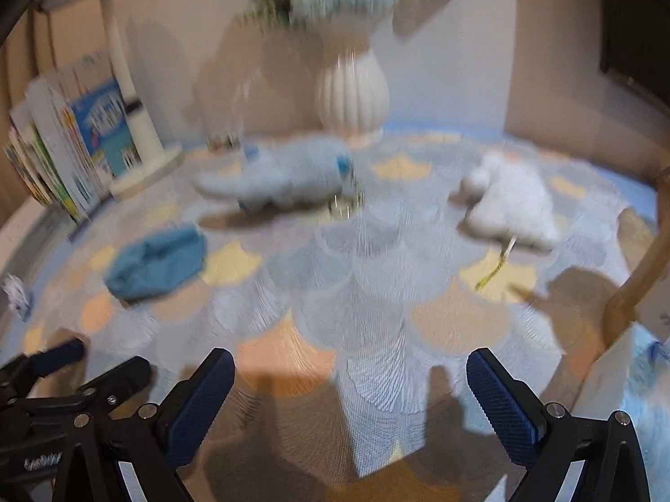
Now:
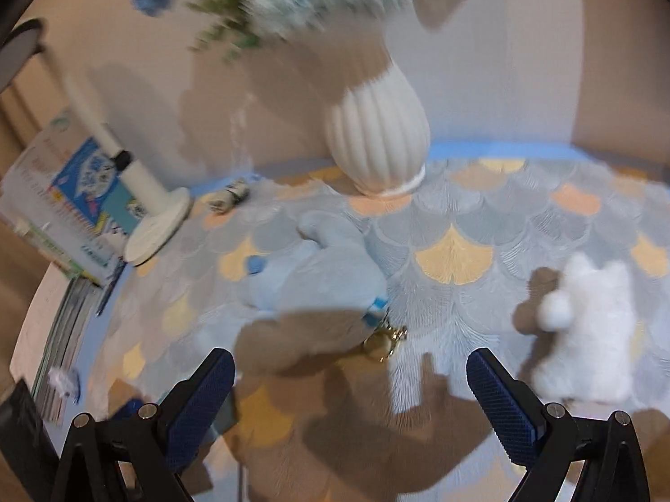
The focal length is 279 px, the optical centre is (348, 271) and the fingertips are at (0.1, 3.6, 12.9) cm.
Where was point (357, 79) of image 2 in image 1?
[346, 56]
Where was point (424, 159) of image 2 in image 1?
[383, 121]
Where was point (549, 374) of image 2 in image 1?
[477, 212]
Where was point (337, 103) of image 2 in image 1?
[329, 70]
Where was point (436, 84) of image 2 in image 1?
[400, 79]
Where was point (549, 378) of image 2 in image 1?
[477, 214]
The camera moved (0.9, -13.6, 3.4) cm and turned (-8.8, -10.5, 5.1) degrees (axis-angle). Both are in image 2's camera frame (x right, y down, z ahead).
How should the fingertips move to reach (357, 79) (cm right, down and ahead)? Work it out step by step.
Same point in image 1: (346, 56)
Lens distortion: too large to triangulate
Depth by eye ≈ 16.9 cm
Right of the camera ≈ 0.6 cm
Down from the camera ≈ -14.1 cm
From the fingertips = (right, down, depth) − fingertips = (0.6, -14.1, 16.9) − (0.1, 3.6, 12.9) = (0.5, -17.7, 4.0) cm
Is that point where the fingertips would close? no
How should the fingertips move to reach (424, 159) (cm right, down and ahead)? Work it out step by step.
Same point in image 1: (383, 121)
Lens distortion: too large to triangulate
Depth by eye ≈ 23.1 cm
Right of the camera ≈ 6.9 cm
Down from the camera ≈ -10.2 cm
From the fingertips = (right, down, depth) − fingertips = (6.9, -10.2, 23.1) − (0.1, 3.6, 12.9) = (6.8, -13.8, 10.2) cm
Is that point where the fingertips would close? no
